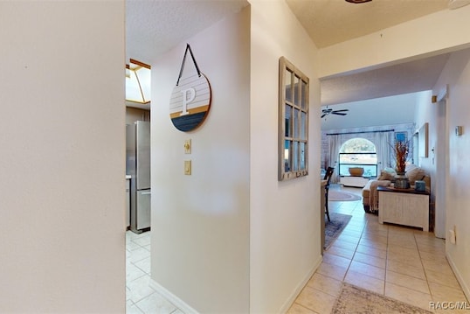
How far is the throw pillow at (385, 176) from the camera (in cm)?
503.1
